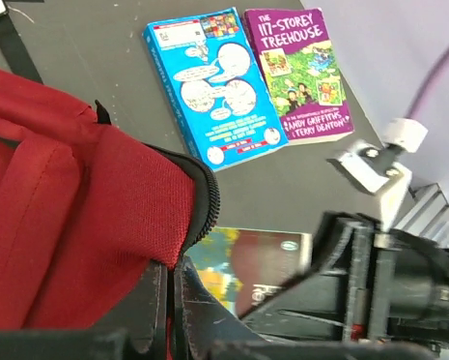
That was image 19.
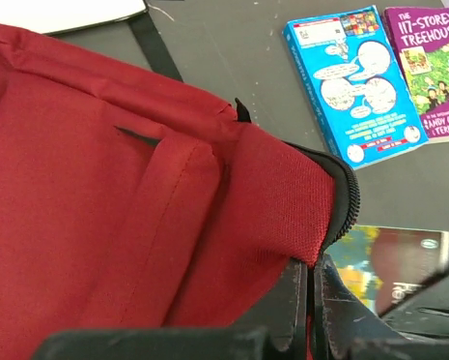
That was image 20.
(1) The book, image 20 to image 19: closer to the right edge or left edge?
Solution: left edge
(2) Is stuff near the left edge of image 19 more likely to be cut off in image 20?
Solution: no
